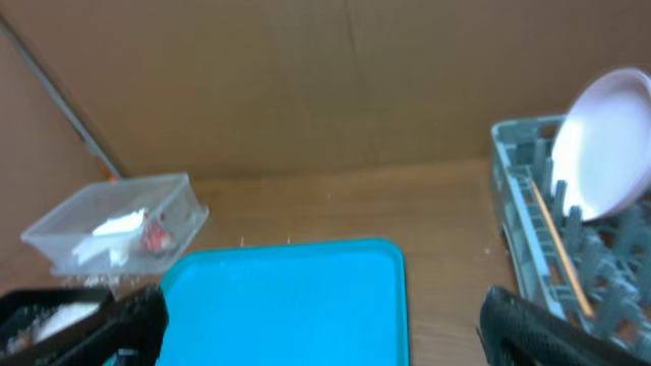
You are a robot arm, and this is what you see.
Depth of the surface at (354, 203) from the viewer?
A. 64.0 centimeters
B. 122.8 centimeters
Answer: A
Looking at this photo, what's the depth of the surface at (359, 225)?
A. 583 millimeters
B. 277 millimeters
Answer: A
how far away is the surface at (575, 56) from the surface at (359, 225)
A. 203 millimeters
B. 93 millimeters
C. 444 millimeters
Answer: C
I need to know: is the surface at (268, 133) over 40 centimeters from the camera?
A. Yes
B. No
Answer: A
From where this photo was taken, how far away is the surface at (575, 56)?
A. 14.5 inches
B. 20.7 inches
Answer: B
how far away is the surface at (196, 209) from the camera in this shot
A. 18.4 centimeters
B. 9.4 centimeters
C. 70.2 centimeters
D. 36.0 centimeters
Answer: C
